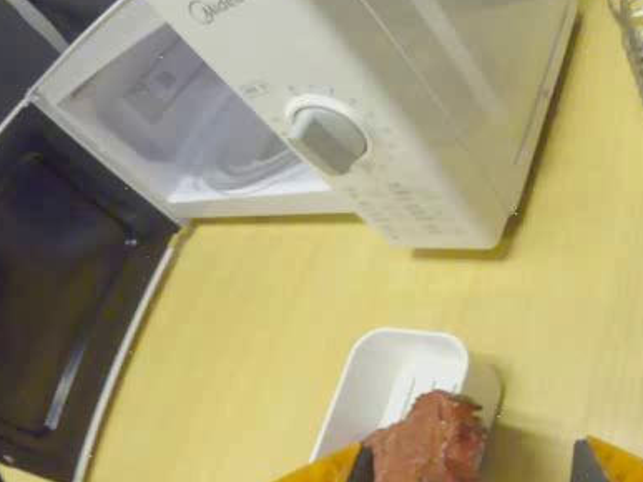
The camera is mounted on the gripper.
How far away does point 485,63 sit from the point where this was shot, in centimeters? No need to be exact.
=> ~27 centimeters
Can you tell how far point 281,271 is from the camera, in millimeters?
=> ~455 millimeters
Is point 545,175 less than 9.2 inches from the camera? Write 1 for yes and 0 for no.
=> 0
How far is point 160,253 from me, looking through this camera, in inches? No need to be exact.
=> ~23 inches
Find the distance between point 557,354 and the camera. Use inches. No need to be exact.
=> ~10 inches
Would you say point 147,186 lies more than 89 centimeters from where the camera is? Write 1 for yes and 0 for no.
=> 0
